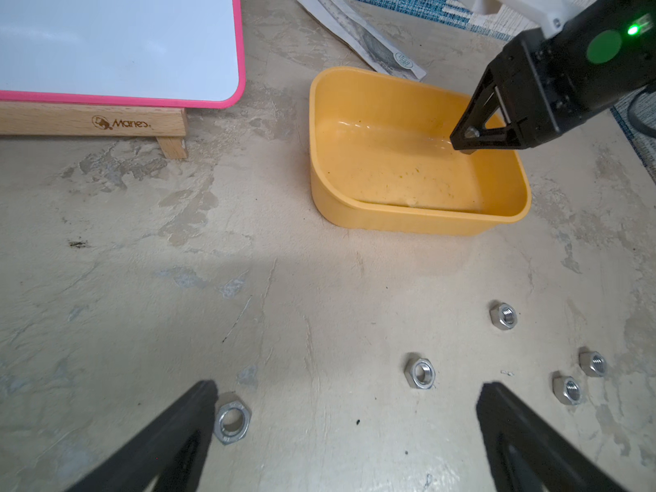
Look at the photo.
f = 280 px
**If someone pokes the left side of the wooden strip located at (98, 124) from the camera's perspective, does it slide farther or closer with respect to the nut located at (420, 373)?**
closer

**Would taping a card over the left half of the image leave the wooden strip located at (98, 124) mostly uncovered?**
no

